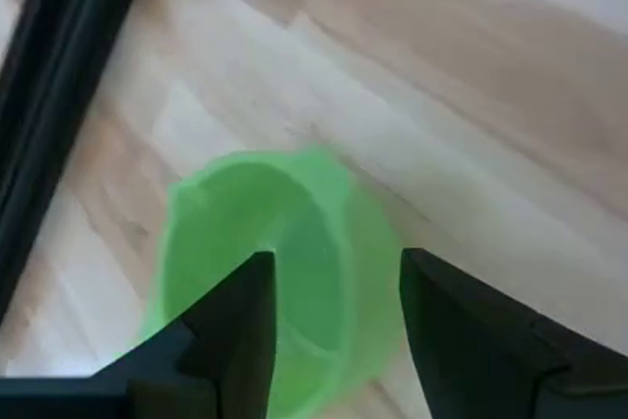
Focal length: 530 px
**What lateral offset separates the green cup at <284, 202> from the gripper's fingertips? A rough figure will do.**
left: 0.01 meters

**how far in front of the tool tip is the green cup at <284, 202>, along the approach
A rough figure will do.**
0.07 meters

